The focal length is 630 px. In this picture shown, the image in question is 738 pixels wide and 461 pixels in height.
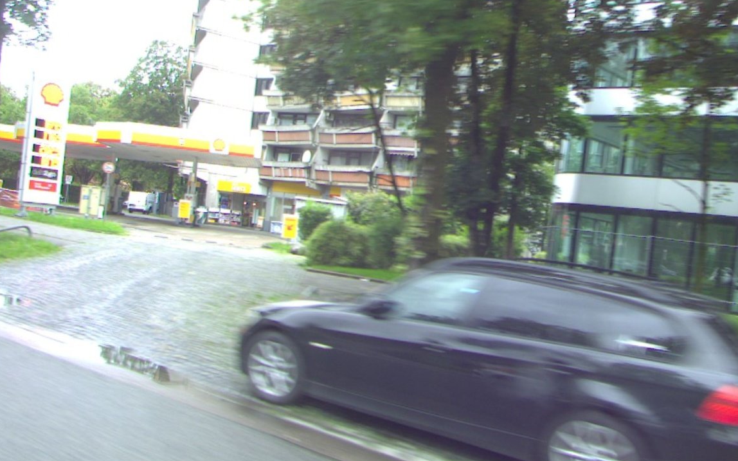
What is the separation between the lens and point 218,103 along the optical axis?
53.4 m

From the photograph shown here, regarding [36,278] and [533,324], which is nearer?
[533,324]

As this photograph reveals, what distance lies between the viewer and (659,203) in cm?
2288

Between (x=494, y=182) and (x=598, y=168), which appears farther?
(x=598, y=168)

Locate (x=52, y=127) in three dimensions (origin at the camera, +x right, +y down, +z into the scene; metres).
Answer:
(-11.99, -3.76, 25.13)

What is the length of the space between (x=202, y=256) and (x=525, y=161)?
1170cm

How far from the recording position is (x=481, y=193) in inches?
572

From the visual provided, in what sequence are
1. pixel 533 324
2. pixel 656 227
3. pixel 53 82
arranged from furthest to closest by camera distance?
pixel 53 82 > pixel 656 227 > pixel 533 324

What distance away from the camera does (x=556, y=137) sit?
22032mm

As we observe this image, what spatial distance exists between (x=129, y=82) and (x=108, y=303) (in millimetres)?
63002

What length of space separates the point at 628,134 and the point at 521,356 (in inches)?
671

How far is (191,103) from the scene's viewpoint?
54299 millimetres

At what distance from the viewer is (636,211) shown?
23324 millimetres

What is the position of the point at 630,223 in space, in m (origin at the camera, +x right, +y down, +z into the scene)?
(12.39, -0.33, 29.23)

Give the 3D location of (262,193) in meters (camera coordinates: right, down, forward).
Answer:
(-8.66, -2.88, 53.01)

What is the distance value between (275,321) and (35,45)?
14.5 m

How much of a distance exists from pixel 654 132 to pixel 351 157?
34006 mm

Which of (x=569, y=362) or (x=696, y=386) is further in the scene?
(x=569, y=362)

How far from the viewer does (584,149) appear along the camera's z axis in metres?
24.7

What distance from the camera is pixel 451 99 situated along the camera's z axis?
27.1 feet

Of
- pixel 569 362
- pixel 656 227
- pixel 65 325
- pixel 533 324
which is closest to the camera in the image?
pixel 569 362

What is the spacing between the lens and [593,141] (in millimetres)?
24587

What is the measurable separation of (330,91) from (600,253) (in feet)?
59.1
